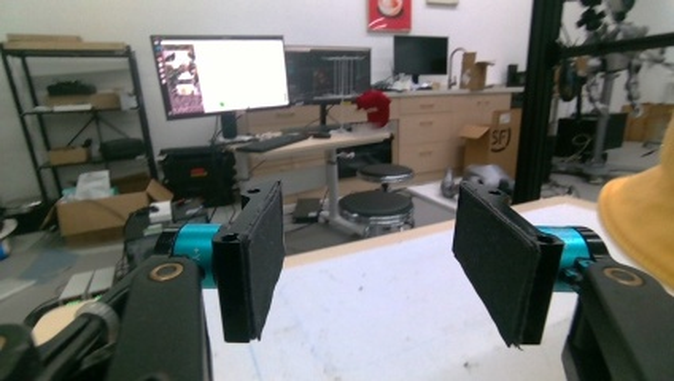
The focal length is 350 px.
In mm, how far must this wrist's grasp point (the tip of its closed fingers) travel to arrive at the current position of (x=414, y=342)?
272

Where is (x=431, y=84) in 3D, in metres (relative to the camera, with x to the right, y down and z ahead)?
(0.942, -1.055, 3.444)

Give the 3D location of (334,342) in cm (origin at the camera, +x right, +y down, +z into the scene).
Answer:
(-0.3, 15.0, 33.9)

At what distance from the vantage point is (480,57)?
3.803 metres

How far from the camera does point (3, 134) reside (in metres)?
2.398

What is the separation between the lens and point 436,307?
391 millimetres

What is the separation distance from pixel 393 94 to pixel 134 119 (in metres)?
2.175

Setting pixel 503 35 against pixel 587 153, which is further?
pixel 503 35

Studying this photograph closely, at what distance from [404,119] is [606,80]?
1.909 m

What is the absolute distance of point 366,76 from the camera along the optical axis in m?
2.027

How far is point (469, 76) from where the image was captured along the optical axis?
10.775 ft

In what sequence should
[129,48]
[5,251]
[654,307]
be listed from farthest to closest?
[129,48] > [5,251] > [654,307]

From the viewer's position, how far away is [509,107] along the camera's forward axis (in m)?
3.426

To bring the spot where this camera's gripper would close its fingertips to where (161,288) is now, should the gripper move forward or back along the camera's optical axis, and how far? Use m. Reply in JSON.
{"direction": "back", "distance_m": 0.051}

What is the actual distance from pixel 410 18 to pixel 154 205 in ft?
9.840

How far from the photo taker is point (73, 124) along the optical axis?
2.695m

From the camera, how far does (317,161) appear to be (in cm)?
278.8

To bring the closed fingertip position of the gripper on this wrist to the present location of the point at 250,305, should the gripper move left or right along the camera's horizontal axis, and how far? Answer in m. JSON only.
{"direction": "left", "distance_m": 0.029}

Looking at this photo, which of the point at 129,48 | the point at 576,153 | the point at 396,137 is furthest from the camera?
the point at 576,153

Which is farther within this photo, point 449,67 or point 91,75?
point 449,67

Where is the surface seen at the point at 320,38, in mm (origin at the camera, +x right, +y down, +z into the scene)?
(-157, -1398, 3172)

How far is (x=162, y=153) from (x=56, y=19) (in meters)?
1.145

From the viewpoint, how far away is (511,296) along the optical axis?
77mm

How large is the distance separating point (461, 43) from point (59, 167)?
3825 mm

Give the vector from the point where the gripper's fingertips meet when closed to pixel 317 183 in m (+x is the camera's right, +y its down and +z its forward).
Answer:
(-0.137, -0.051, 2.076)

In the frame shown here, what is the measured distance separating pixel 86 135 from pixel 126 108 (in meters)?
0.510

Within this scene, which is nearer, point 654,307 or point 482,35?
point 654,307
